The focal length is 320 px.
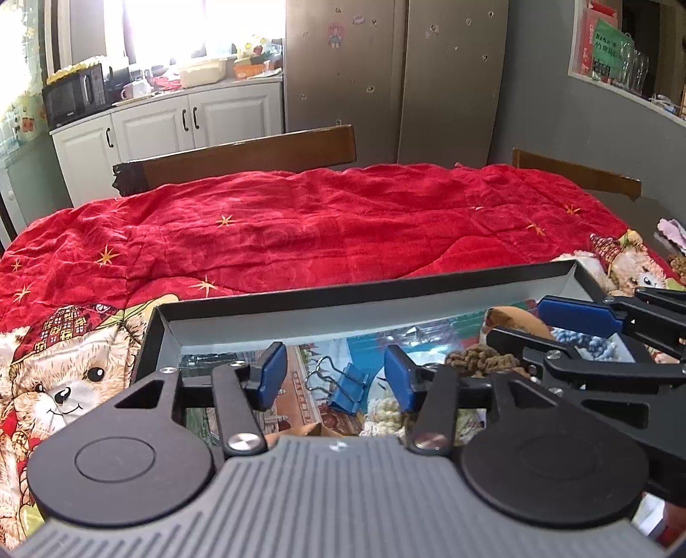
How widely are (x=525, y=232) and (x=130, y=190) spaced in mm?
618

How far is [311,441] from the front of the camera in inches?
2.40

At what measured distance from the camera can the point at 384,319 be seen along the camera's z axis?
0.660 ft

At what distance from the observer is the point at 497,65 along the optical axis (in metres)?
1.03

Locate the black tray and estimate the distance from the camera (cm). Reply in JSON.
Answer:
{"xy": [368, 295], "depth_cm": 19.4}

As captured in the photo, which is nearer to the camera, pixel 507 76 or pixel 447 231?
pixel 447 231

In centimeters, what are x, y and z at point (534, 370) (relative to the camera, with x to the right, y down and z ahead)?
(8.6, 4.3, 11.7)

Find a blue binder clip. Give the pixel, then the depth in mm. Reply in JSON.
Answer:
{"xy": [348, 386], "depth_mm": 169}

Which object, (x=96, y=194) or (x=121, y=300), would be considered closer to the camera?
(x=121, y=300)

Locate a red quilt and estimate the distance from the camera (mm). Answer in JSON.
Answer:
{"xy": [299, 231], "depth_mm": 289}

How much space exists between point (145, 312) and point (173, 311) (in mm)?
67

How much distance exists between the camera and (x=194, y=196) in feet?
1.14

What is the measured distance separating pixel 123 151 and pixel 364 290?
1.72m

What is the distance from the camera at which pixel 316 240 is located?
0.28m

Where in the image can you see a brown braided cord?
[479,358]

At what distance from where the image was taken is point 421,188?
1.213ft

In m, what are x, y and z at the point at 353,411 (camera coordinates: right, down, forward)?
(0.008, 0.073, 0.157)

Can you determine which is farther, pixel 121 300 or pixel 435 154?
pixel 435 154

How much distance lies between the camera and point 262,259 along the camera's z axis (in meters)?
0.27

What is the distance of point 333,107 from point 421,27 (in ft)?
1.58

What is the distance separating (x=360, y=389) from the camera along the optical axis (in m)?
0.17
